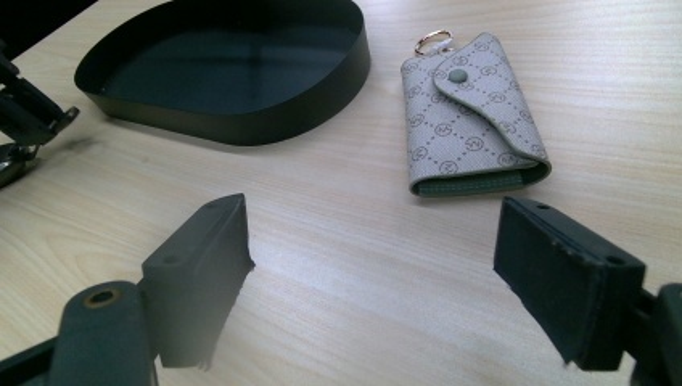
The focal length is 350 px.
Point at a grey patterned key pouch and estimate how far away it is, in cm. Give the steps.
Position in the image: (476, 153)
Edges: (407, 133), (526, 105)
Apparent size = √((526 − 407)² + (133 − 105)²) = 122 px
Actual size ≈ 6.1 cm
Distance from the camera = focal length × actual size ÷ apparent size = 350 × 6.1 ÷ 122 = 17.5 cm
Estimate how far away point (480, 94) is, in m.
0.184
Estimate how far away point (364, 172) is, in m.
0.206
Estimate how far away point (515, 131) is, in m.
0.164
